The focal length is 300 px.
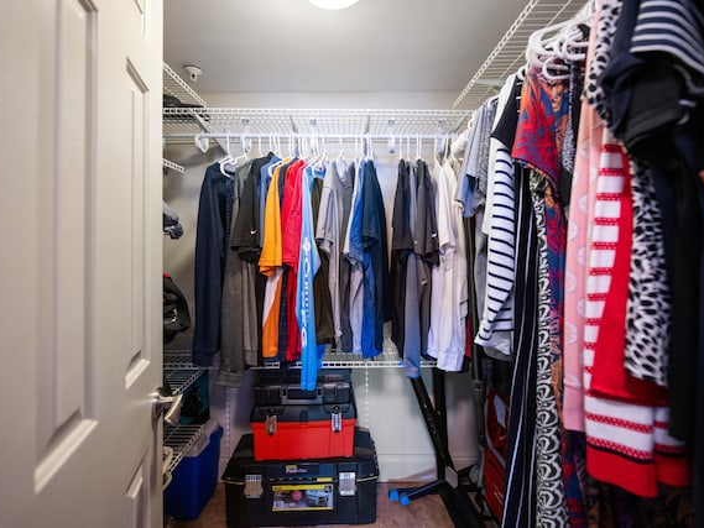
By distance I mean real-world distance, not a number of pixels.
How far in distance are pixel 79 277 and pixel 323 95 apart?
5.44ft

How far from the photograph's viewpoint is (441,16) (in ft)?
3.99

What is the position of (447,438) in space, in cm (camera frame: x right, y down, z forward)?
(53, 97, 166)

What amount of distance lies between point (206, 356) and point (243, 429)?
28.4 inches

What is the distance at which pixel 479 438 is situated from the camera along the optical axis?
1493 millimetres

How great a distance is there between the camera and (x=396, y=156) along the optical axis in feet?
5.77

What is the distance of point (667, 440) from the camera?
16.9 inches

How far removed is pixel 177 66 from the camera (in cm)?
153

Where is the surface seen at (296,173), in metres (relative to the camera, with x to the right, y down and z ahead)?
(-0.24, -0.39, 1.30)

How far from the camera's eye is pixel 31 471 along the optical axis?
1.11 feet

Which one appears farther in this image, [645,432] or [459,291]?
[459,291]

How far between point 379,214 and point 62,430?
3.72ft

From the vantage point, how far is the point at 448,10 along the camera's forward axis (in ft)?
3.90

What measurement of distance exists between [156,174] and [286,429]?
49.1 inches

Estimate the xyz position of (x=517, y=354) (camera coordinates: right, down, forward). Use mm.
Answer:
(396, 215, 706)

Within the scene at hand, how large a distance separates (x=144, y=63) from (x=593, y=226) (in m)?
0.96

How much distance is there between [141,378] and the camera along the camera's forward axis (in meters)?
0.66

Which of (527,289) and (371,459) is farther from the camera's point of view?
(371,459)

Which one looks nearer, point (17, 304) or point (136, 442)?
point (17, 304)

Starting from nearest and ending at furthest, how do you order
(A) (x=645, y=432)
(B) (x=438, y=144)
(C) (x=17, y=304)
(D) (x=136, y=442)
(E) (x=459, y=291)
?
(C) (x=17, y=304) < (A) (x=645, y=432) < (D) (x=136, y=442) < (E) (x=459, y=291) < (B) (x=438, y=144)

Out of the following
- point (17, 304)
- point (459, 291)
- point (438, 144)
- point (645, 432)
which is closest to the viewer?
point (17, 304)

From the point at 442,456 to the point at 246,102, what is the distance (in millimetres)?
2252

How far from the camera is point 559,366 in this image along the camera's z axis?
2.00 ft
